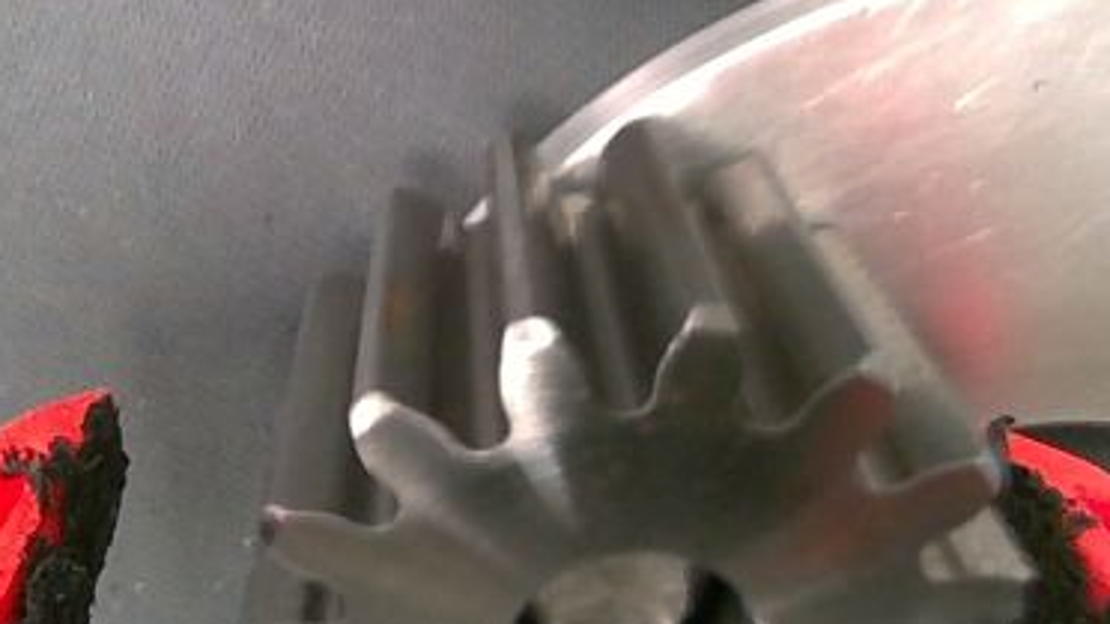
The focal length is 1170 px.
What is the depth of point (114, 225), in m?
0.105
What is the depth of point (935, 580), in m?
0.074
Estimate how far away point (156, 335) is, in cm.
11.0
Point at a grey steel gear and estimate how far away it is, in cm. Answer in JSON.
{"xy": [646, 574], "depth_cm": 7.8}
